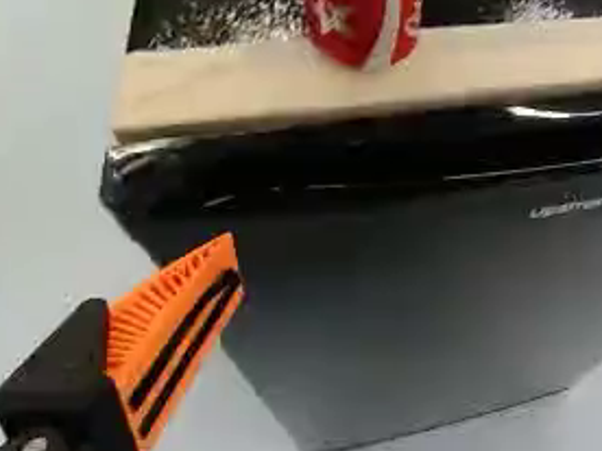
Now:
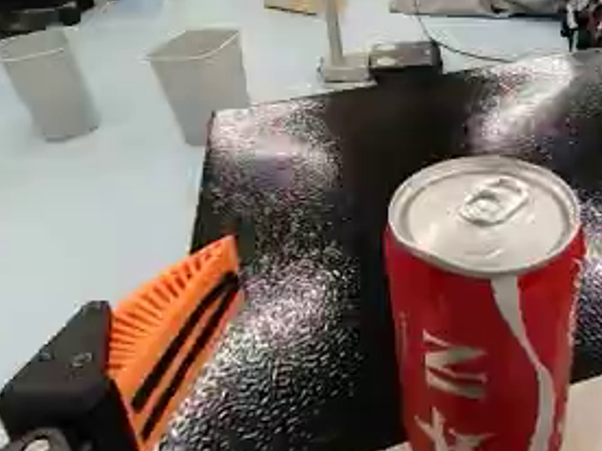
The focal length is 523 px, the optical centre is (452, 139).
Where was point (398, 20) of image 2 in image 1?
out of view
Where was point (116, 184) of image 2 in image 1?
out of view
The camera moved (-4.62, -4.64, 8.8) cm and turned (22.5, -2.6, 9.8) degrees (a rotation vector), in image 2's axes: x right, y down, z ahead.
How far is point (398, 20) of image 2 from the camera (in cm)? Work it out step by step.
In image 1: out of view, so can't triangulate
Depth: about 341.1 cm
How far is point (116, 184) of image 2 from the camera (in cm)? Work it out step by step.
In image 1: out of view, so can't triangulate
Depth: about 183.9 cm
